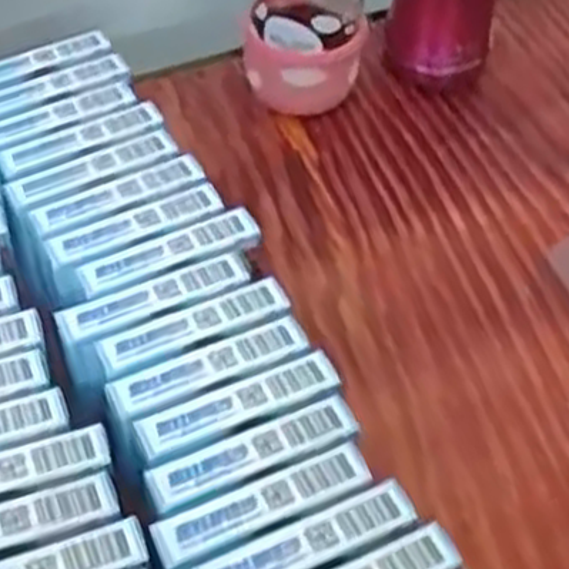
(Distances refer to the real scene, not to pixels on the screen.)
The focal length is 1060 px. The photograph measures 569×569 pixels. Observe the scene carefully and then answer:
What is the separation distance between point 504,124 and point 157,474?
36.7 centimetres

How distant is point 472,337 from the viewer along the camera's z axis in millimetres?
570

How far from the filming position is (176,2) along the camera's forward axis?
1042 millimetres

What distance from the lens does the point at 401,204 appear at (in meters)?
0.638

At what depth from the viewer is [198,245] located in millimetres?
518

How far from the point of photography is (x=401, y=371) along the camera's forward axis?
55.6 centimetres

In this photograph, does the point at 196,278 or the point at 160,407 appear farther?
the point at 196,278

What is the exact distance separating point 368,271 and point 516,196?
0.359 feet

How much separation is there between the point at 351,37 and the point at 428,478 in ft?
0.909

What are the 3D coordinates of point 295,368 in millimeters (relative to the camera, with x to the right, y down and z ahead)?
(5, 37, 468)

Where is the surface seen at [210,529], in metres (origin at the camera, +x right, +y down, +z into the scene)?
(-0.029, 0.097, 0.415)

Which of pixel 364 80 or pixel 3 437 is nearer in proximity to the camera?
pixel 3 437

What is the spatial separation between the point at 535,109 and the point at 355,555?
1.266ft

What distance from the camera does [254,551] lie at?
0.410m

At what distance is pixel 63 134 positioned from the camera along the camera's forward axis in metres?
0.572

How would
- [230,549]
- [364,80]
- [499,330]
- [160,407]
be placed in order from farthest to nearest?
[364,80], [499,330], [160,407], [230,549]

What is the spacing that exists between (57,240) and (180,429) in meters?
0.131

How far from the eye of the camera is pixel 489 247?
24.20 inches

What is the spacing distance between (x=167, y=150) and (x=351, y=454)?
0.207 m

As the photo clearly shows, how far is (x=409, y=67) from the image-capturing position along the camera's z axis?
70.6 cm

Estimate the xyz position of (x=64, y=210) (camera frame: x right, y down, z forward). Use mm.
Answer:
(-111, -37, 535)

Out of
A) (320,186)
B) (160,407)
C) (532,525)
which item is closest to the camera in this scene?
(160,407)

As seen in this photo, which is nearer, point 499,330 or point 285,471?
point 285,471
